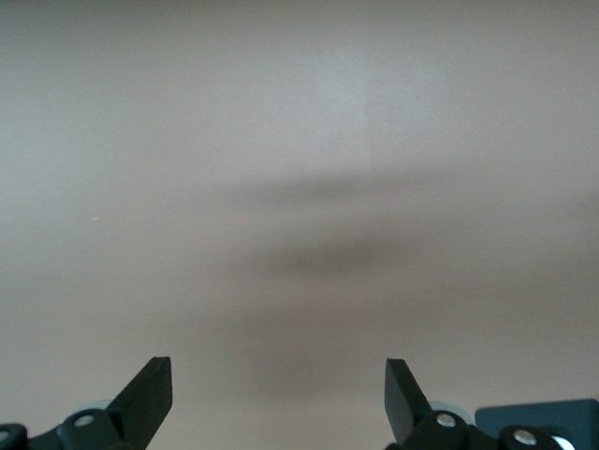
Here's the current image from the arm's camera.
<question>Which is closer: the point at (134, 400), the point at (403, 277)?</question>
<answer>Of the two, the point at (134, 400) and the point at (403, 277), the one nearest the camera is the point at (134, 400).</answer>
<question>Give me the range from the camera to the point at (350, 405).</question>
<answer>The z-distance from the camera to the point at (350, 405) is 20.8 inches.</answer>
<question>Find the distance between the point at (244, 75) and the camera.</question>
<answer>The z-distance from the camera to the point at (244, 75) is 17.0 inches.</answer>
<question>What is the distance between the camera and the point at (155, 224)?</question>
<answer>The z-distance from the camera to the point at (155, 224) is 19.3 inches.</answer>
